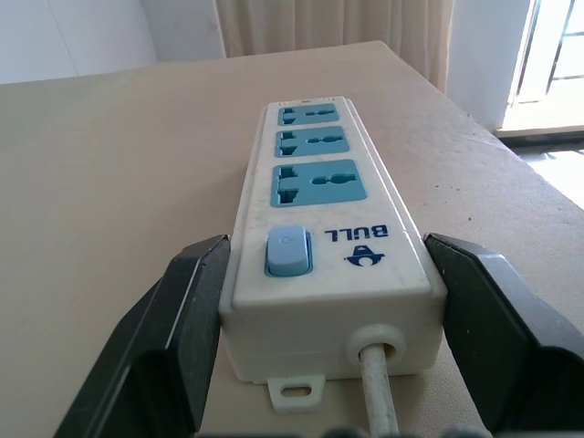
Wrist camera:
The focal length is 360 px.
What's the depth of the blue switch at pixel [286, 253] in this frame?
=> Around 3.7in
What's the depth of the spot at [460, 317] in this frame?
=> Around 3.2in
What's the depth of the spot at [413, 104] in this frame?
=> Around 11.3in
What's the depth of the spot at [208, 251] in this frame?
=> Around 3.4in
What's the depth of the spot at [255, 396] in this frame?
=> Around 3.8in
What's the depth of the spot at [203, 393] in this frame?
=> Around 3.0in
